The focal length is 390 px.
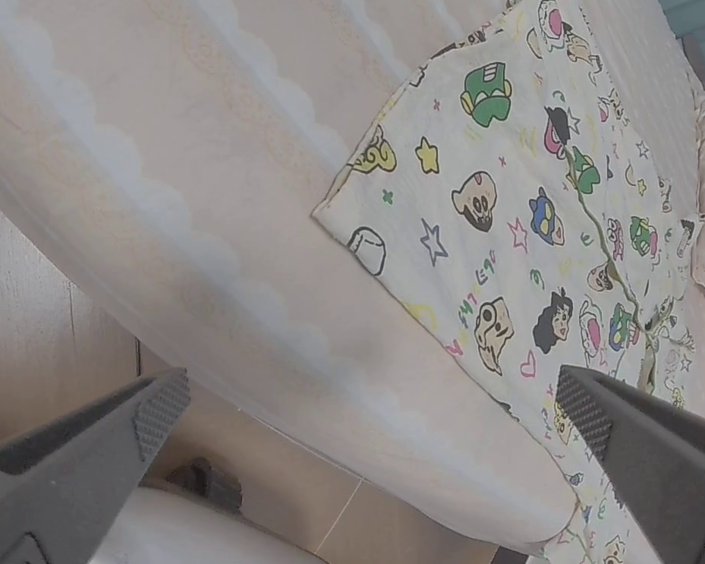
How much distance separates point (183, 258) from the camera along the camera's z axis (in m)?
0.155

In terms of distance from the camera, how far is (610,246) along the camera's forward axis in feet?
1.149

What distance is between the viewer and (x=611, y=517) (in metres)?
0.402

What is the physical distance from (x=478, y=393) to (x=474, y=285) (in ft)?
0.230

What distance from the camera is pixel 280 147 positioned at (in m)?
0.168

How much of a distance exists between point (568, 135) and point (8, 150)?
15.19 inches

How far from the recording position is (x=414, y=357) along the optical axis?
0.217 meters

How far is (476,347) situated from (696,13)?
177.8 cm

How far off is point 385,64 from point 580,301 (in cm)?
26.0

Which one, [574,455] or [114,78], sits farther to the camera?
[574,455]

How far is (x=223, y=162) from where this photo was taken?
15.5 cm

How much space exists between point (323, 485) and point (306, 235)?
0.629m

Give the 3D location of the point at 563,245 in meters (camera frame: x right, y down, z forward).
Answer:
(0.178, -0.025, 0.307)

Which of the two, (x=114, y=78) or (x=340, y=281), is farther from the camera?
(x=340, y=281)

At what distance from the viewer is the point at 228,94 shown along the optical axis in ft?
0.501

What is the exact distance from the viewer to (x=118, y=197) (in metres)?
0.140

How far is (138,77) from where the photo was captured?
0.433ft

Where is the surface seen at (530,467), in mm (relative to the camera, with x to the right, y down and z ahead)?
(136, 152, 289)

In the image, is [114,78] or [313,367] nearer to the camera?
[114,78]

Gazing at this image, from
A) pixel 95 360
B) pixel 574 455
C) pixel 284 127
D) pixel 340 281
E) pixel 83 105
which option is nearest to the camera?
pixel 83 105

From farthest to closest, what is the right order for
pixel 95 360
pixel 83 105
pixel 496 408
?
pixel 95 360
pixel 496 408
pixel 83 105

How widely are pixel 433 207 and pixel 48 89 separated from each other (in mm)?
195

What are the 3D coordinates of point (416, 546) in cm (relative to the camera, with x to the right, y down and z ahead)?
(13.3, 60.1, 82.6)
